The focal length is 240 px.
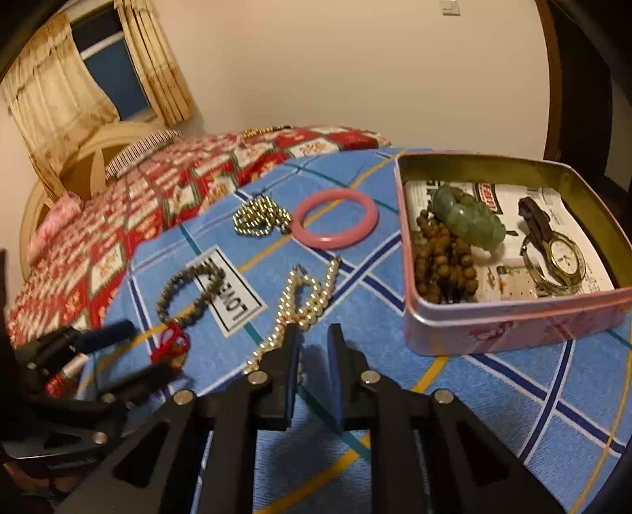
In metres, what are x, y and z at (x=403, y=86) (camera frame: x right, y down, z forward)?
(0.482, -0.932, 0.894)

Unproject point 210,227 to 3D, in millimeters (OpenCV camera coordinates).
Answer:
(-104, -45, 239)

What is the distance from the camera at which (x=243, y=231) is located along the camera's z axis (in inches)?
9.01

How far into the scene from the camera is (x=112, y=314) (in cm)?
18.6

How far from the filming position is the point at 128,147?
4.055 ft

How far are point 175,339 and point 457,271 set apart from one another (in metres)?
0.198

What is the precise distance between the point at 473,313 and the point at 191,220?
28.5 cm

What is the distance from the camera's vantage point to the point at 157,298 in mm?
187

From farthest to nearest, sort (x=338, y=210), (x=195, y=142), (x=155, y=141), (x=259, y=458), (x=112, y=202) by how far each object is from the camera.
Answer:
1. (x=155, y=141)
2. (x=195, y=142)
3. (x=112, y=202)
4. (x=338, y=210)
5. (x=259, y=458)

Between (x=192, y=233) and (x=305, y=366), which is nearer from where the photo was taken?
(x=305, y=366)

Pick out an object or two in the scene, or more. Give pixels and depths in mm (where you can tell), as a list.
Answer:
- watch (560, 257)
- red patterned bedspread (158, 189)
- pink bangle (335, 217)
- red tassel (173, 344): 157 mm
- green bracelet (468, 221)
- curtained window (102, 67)

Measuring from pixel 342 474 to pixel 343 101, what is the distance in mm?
1589

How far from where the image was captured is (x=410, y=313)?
10.1 centimetres

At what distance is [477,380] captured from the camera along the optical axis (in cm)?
9.7

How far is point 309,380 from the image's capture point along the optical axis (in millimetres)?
123

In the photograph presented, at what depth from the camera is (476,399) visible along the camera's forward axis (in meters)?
0.090

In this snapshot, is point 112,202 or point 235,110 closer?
point 112,202

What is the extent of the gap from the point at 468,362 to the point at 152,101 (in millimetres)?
2316
